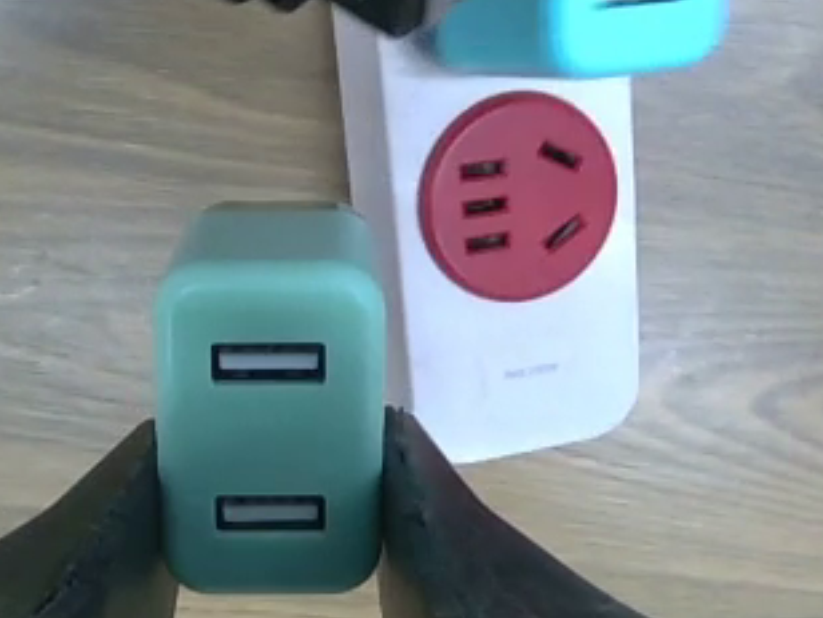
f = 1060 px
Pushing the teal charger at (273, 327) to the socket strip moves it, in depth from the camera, farther
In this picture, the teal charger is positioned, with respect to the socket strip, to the left.
